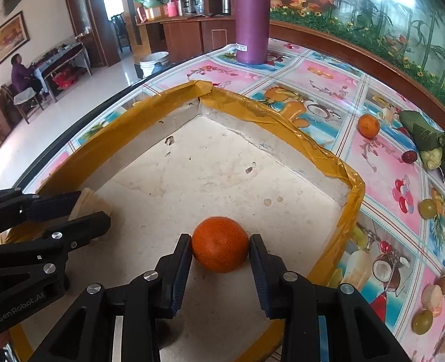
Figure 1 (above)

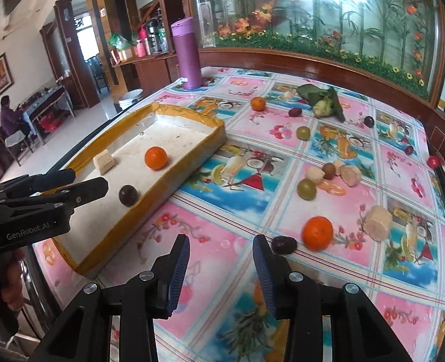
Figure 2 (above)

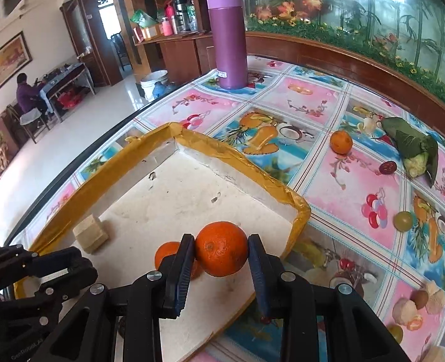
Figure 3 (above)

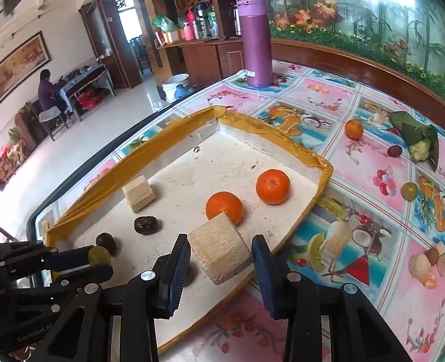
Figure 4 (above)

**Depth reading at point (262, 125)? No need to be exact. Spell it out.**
Twenty-three centimetres

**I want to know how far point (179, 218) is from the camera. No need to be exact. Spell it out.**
Twenty centimetres

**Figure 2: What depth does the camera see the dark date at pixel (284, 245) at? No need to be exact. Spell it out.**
Seventeen centimetres

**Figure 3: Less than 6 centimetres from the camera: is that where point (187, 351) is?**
No

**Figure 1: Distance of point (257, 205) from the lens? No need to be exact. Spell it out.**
Fifteen centimetres

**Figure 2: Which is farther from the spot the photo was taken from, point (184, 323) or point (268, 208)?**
Point (268, 208)

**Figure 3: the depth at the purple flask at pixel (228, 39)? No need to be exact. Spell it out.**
Twenty-eight centimetres

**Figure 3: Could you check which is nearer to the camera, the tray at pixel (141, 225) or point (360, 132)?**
The tray at pixel (141, 225)

